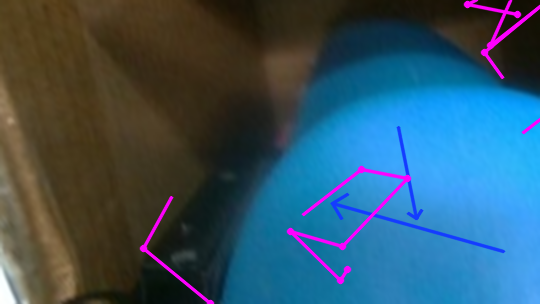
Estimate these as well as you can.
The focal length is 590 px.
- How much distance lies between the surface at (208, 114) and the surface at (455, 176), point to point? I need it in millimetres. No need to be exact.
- 114 millimeters
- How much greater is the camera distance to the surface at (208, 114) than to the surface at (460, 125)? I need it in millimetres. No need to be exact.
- 104 millimeters
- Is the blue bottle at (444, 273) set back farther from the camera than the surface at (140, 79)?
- no
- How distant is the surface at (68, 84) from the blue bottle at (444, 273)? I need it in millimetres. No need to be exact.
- 72 millimeters
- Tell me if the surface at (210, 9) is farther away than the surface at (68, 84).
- yes
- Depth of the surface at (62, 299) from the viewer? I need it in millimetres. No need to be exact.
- 77 millimeters
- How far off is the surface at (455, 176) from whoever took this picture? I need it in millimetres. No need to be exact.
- 62 millimeters
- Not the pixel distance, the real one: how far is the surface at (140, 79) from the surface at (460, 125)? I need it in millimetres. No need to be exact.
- 83 millimeters
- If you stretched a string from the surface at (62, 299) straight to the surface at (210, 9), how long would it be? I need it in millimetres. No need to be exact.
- 122 millimeters
